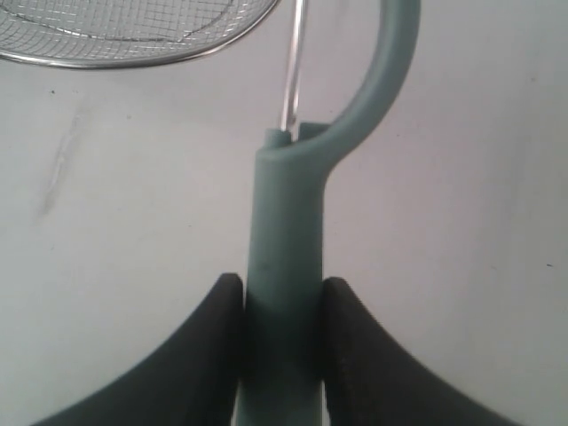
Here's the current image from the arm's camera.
closest between point [533, 341] and the peeler seen at [284, 205] = the peeler seen at [284, 205]
point [297, 254] depth estimate = 10.8cm
camera range to point [224, 151] = 34.0cm
point [230, 390] distance from lens = 9.9cm
point [173, 348] depth estimate = 8.0cm
nearer item, point [150, 406] vs point [262, 364] = point [150, 406]
